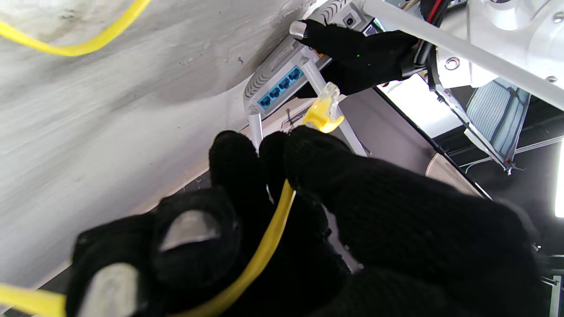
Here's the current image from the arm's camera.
- Which one is less deep in the scene, point (166, 48) or point (542, 197)?
- Point (166, 48)
- Which one is less deep in the scene, point (15, 132) or point (433, 152)?
- Point (15, 132)
- Which one is less deep in the scene, point (126, 192) or point (224, 33)?
- Point (224, 33)
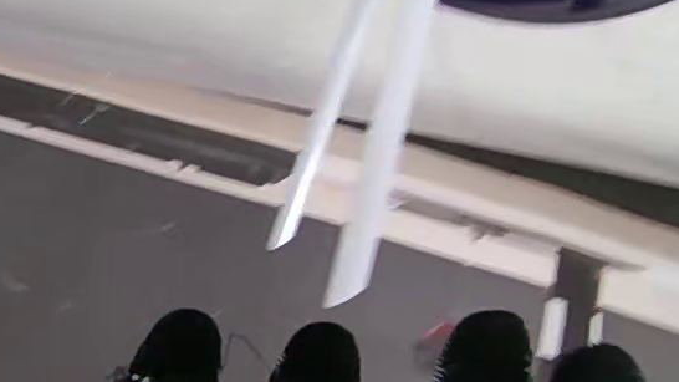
- Which one is less deep in the scene, point (491, 41) or point (430, 222)?
- Point (491, 41)
- Which one is less deep in the scene, point (162, 0) or point (65, 205)?
- Point (162, 0)
- Which one is less deep in the scene, point (260, 250) or point (458, 74)?
- Point (458, 74)
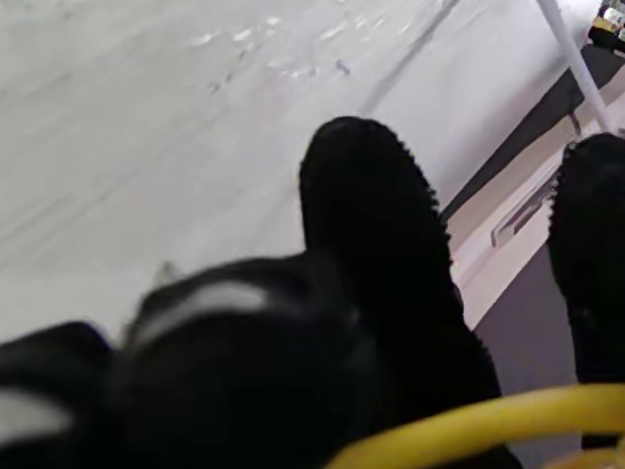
- Which one is less deep in the scene, point (316, 36) or point (218, 48)?
- Point (218, 48)
- Which one is less deep in the scene, point (192, 448) or point (489, 156)?
- Point (192, 448)
- Which one is less deep in the scene, point (11, 267) or point (312, 60)?
- Point (11, 267)
